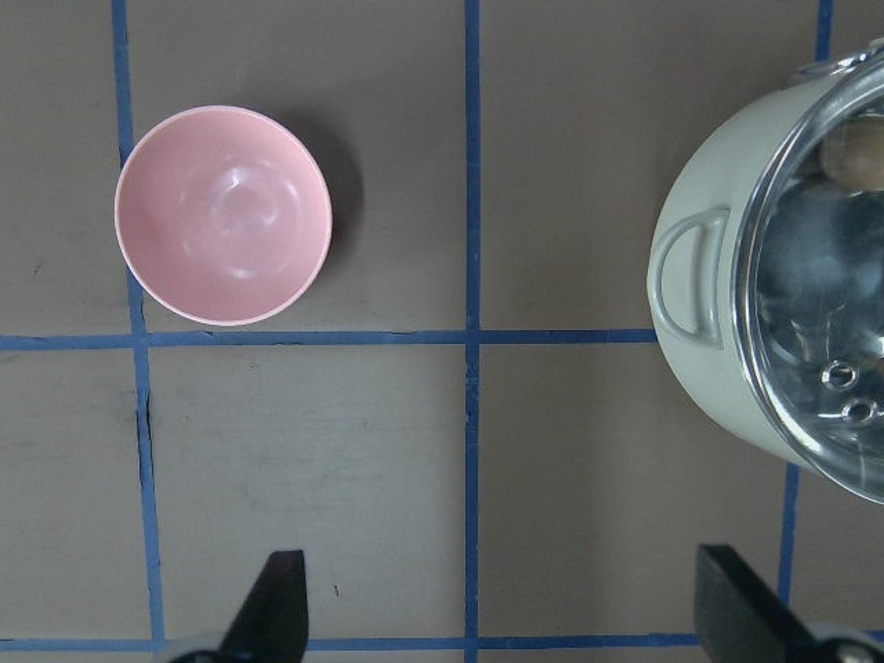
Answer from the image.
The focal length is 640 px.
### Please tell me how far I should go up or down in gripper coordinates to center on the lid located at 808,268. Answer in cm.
up by 7

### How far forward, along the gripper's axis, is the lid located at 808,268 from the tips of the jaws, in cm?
26

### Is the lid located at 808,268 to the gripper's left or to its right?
right

